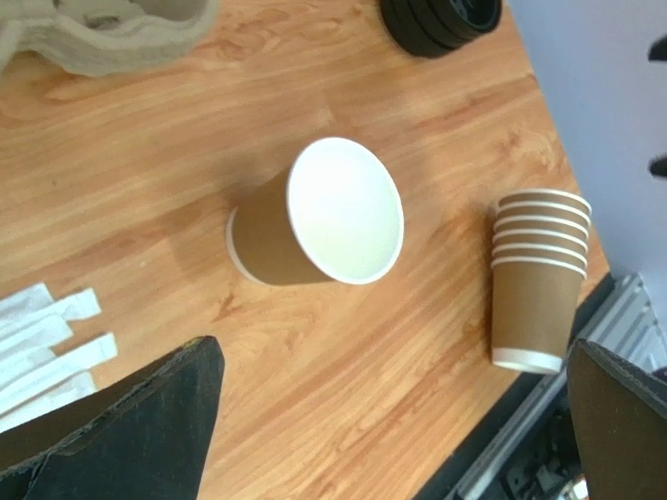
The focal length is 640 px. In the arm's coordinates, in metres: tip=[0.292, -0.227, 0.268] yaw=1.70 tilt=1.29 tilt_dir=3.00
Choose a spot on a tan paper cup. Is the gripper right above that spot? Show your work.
Tan paper cup: at (320, 202)
Where the gripper would land: (48, 418)
Gap right in the image ≈ 0.134 m
Gap up in the image ≈ 0.150 m
Image right, in the arm's axes = (cos(yaw), sin(yaw)) = (cos(1.70), sin(1.70)) = (-0.129, 0.992)
Image up, in the arm's axes = (-sin(yaw), cos(yaw)) = (-0.992, -0.129)
Move = gap right × image right + gap up × image up = 0.134 × (-0.129, 0.992) + 0.150 × (-0.992, -0.129) = (-0.166, 0.114) m
New position = tip + move = (0.292, -0.227) + (-0.166, 0.114) = (0.126, -0.113) m
Length of the move = √((-0.166)² + 0.114²) = 0.201 m
Lined up (within 0.02 m)? 0.201 ≥ 0.02, so no
